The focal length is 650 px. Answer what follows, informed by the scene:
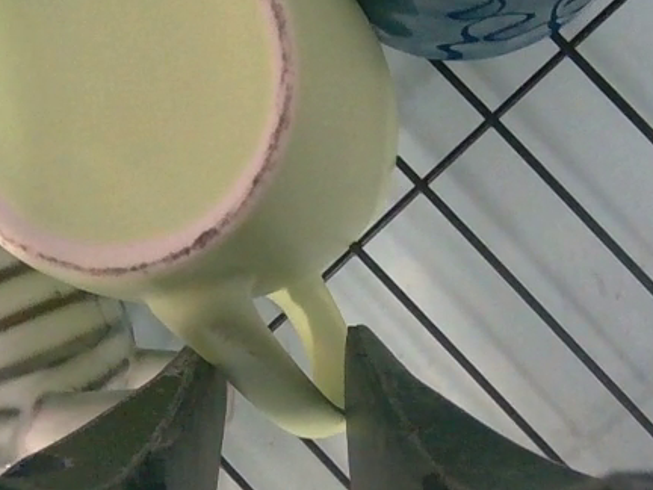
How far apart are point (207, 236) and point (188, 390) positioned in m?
0.027

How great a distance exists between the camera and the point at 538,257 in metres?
0.209

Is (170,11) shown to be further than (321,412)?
No

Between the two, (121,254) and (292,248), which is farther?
(292,248)

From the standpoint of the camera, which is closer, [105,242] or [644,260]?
[105,242]

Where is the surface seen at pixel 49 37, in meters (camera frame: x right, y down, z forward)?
(-0.039, -0.029, 0.090)

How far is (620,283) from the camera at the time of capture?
0.675 ft

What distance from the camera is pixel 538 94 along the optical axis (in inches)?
8.04

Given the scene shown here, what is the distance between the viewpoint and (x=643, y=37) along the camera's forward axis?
0.652ft

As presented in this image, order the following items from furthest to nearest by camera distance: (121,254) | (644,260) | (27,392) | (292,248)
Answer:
(644,260) > (27,392) > (292,248) > (121,254)

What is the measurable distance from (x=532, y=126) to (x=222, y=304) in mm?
135

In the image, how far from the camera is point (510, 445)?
3.27 inches

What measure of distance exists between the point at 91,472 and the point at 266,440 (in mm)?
163

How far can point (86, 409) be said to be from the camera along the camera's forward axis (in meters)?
0.143

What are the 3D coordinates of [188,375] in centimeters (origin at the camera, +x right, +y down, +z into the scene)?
(-2.3, 2.2, 10.6)

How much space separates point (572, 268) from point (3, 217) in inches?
6.67

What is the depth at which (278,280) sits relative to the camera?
0.120 meters

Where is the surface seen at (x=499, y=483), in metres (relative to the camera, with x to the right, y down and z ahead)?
(0.017, 0.024, 0.066)

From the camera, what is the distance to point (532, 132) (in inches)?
8.09

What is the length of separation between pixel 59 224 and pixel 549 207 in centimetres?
15.8

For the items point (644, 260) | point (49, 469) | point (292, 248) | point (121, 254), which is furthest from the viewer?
point (644, 260)

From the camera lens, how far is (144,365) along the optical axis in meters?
0.167
